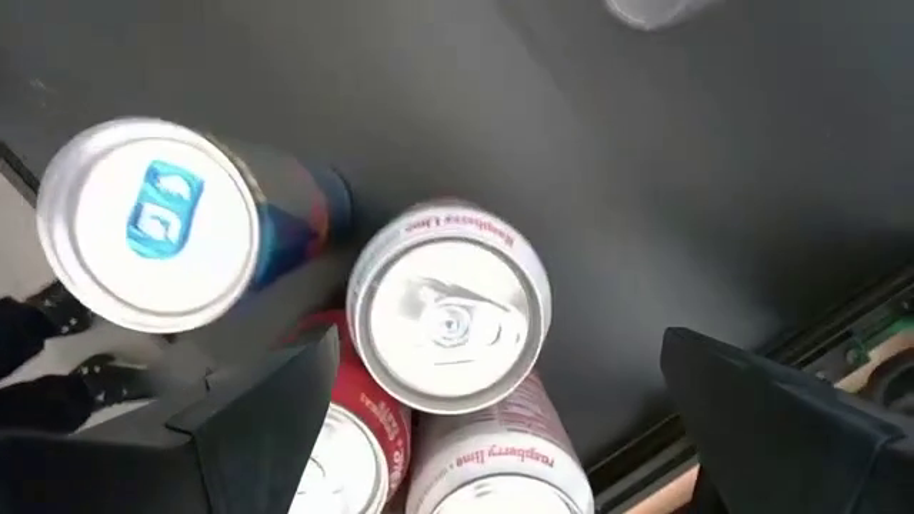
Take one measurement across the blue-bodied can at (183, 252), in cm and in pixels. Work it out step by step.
True size ≈ 5.4 cm
Edge pixels: (163, 332), (214, 137)
Size in the image = √((214 - 163)² + (332 - 137)²) = 202 px
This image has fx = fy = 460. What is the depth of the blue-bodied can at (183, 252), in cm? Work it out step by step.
Distance = focal length × true size / size in the image = 460 × 5.4 / 202 = 12.3 cm
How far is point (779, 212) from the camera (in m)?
0.258
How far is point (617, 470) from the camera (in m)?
0.279
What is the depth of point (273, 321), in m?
0.262
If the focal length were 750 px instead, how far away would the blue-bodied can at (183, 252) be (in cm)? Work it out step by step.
Distance = focal length × true size / size in the image = 750 × 5.4 / 202 = 20.0 cm
